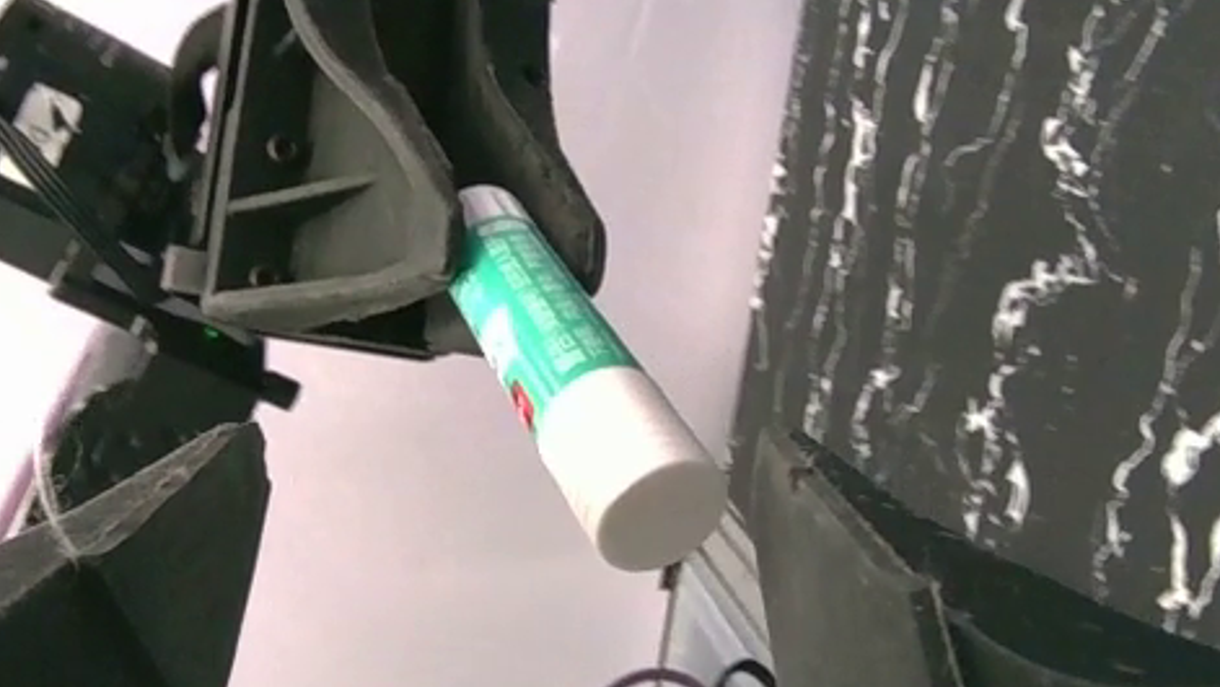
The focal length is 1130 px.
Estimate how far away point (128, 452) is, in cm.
33.1
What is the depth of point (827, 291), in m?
0.626
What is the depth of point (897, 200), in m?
0.559
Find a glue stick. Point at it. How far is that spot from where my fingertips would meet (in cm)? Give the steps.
Where the fingertips would meet: at (501, 453), depth ≈ 14.9 cm
Glue stick: at (630, 465), depth ≈ 14.4 cm
Ahead = object depth - fingertip depth = 14.4 - 14.9 = -0.5 cm
Right of the fingertips ≈ 1.7 cm
Down from the fingertips ≈ 0.1 cm
Distance = √(ahead² + right² + down²) = √((-0.5)² + 1.7² + 0.1²) = 1.8 cm
